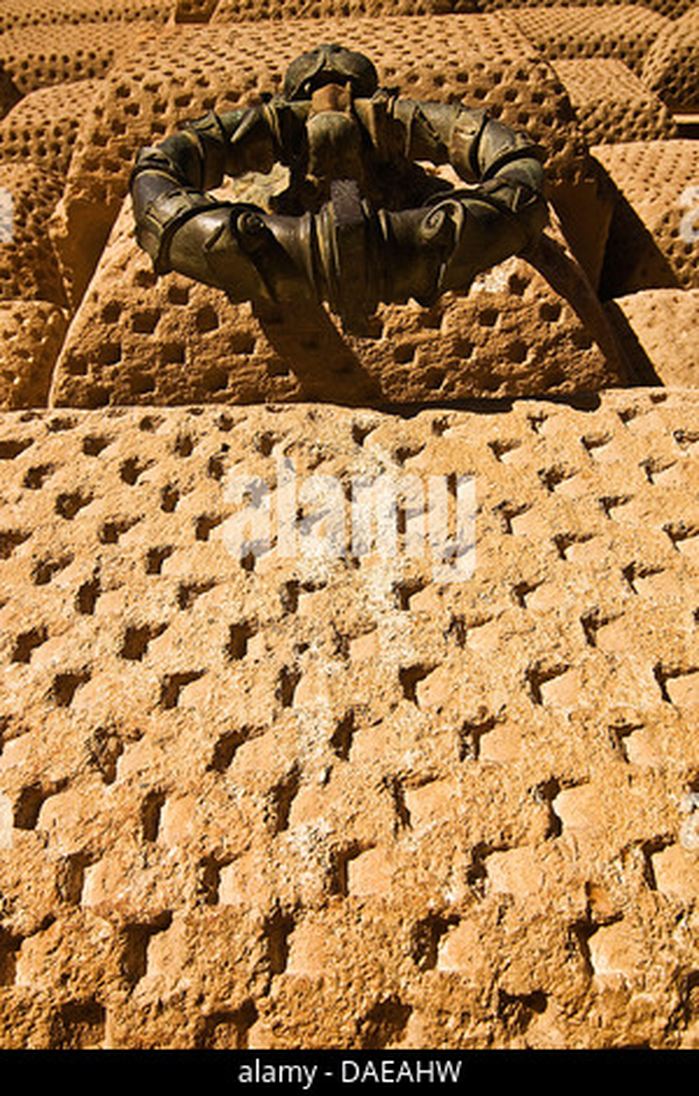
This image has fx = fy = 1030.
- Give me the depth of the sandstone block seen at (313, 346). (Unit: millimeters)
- The camera is 1416mm from the sandstone block seen at (313, 346).
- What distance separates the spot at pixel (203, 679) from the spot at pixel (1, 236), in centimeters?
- approx 111.5cm
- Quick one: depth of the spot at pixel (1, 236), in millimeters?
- The camera is 1813mm from the spot at pixel (1, 236).
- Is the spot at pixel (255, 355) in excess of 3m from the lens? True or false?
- False
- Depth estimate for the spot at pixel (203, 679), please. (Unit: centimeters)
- Roughly 106.4cm from the viewpoint.
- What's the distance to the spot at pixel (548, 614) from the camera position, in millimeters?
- Around 1109mm.
